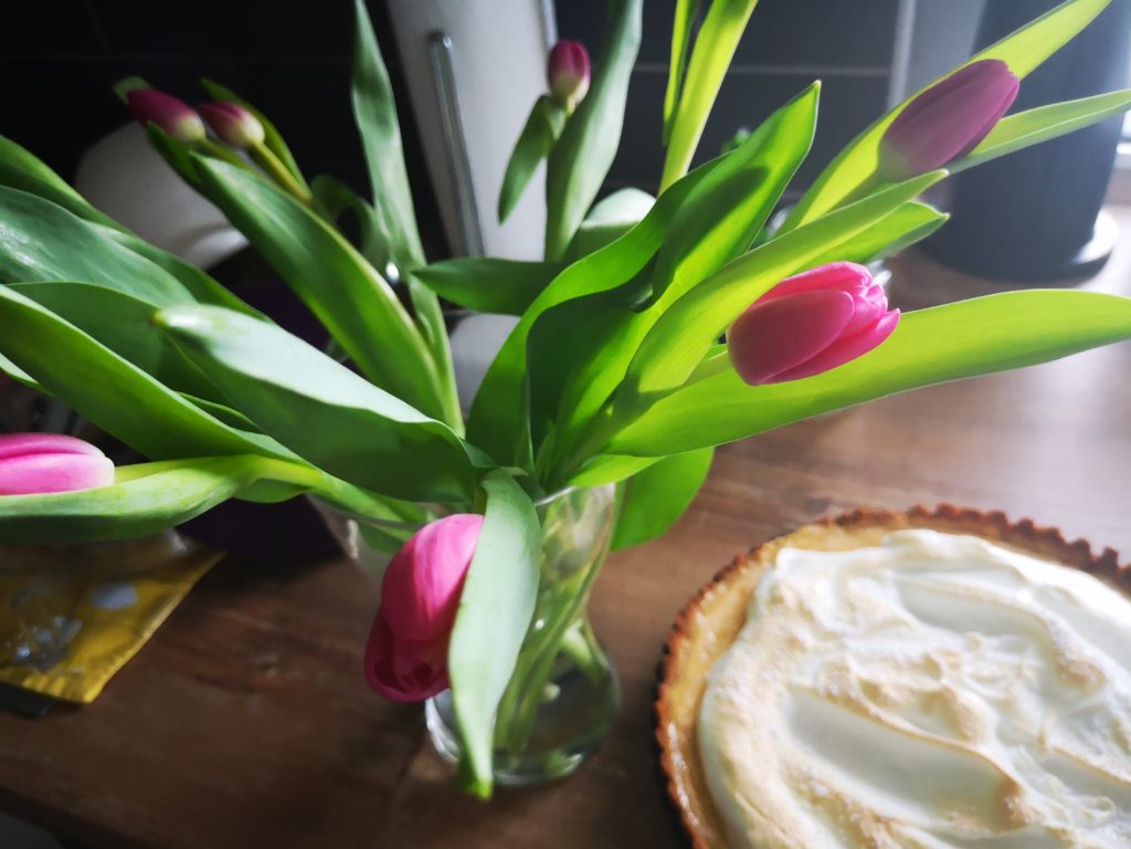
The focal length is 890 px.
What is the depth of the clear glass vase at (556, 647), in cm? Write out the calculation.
Opposite edges: (614, 485), (454, 766)
Physical size ≈ 14.9 cm
Apparent size = sqrt((614 - 454)^2 + (766 - 485)^2) = 323 px
Depth = focal length * physical size / apparent size = 890 * 14.9 / 323 = 41.1 cm
